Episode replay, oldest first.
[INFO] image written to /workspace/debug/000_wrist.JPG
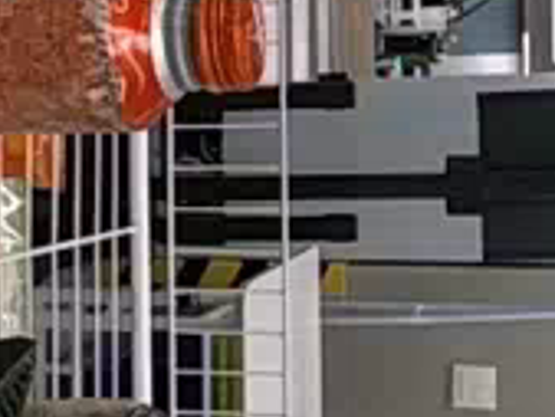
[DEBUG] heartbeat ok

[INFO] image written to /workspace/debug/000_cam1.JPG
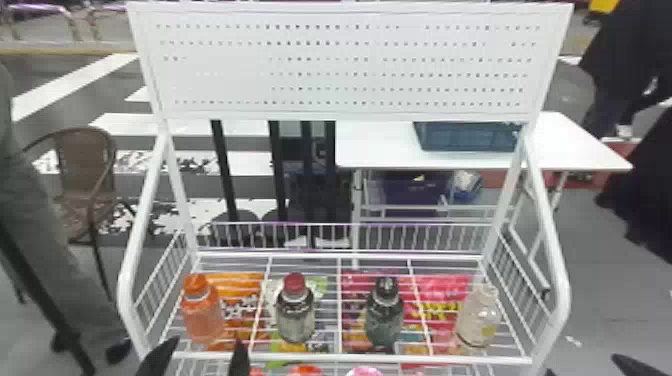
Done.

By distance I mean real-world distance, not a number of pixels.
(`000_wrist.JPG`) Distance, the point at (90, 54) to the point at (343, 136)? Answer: 2.04 metres
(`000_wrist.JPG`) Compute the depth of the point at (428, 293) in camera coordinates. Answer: 2.07 metres
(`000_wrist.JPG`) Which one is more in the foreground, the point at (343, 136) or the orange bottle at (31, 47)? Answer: the orange bottle at (31, 47)
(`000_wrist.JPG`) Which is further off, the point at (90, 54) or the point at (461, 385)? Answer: the point at (461, 385)
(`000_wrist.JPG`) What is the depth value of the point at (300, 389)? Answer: 1.47 metres
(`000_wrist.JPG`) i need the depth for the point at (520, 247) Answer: 1.35 metres
